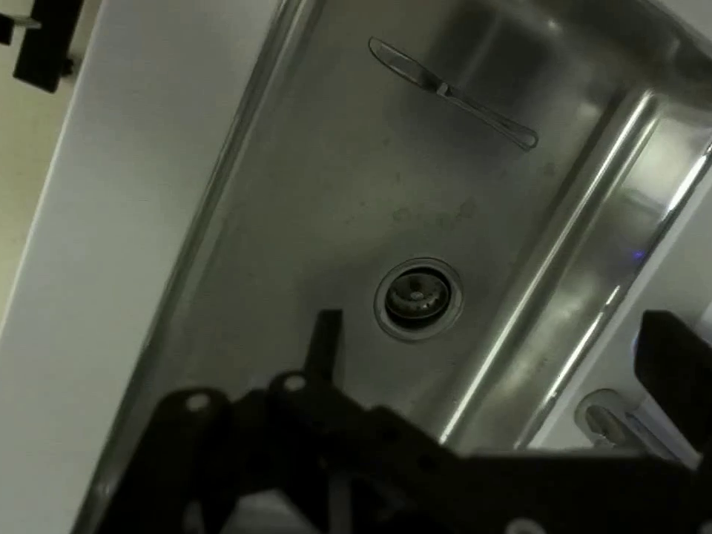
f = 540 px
Let me know how far beyond the point at 105,388 the knife located at 452,93 sits along the viewing direction. [cm] Reply in plain English. Answer: That's about 16.8 cm.
Let me know how far beyond the point at 98,58 the point at 30,469 sits along the viewing direction. [cm] Reply in plain English. Answer: That's about 11.3 cm.
Let me know how far beyond the point at 468,495 the point at 324,247 sits along the viewing direction. [cm] Reply in plain English. Answer: That's about 62.6 cm.
